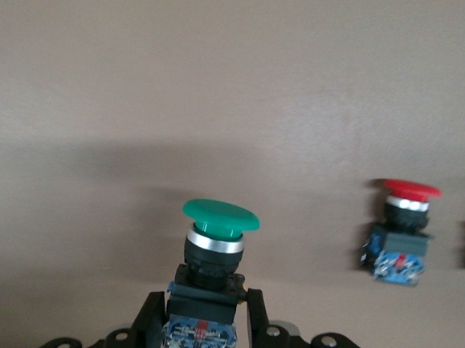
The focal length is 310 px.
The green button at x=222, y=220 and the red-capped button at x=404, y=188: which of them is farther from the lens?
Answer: red-capped button
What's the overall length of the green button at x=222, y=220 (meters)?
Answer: 0.037
